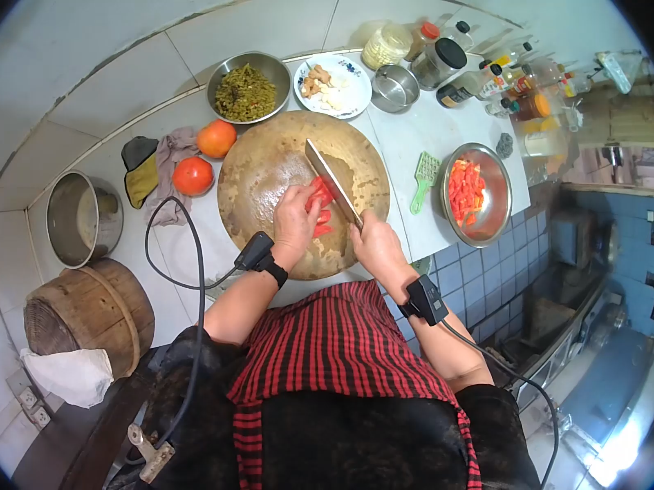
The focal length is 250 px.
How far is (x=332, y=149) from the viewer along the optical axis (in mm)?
513

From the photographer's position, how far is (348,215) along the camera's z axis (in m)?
0.543

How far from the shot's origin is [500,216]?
646 millimetres

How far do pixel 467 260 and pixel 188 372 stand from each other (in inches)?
70.87

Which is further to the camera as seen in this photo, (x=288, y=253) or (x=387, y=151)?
(x=387, y=151)

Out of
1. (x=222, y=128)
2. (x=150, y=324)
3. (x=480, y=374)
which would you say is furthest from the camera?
(x=150, y=324)

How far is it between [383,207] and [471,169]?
1.057 ft

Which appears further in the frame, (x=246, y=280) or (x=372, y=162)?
(x=372, y=162)

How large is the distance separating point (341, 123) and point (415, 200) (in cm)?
27.3

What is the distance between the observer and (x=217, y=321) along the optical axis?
12.59 inches

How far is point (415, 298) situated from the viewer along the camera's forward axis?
33.1 centimetres

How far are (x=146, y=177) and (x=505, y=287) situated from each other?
7.940 feet

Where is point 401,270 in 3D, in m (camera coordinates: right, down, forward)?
(0.114, 0.039, 0.372)

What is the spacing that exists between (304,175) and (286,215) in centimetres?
12.4

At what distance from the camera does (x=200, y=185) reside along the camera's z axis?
1.581ft

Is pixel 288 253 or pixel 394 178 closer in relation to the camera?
pixel 288 253

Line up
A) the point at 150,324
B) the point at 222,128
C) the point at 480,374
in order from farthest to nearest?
the point at 150,324
the point at 222,128
the point at 480,374

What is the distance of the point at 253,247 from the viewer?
0.387m

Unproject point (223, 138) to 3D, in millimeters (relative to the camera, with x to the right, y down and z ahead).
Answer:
(-207, -216, 445)

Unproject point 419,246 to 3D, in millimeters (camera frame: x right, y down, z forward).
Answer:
(247, 5, 640)

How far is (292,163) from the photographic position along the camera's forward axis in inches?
19.93

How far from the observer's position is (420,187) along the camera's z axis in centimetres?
61.9

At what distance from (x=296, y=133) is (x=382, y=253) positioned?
1.024 feet
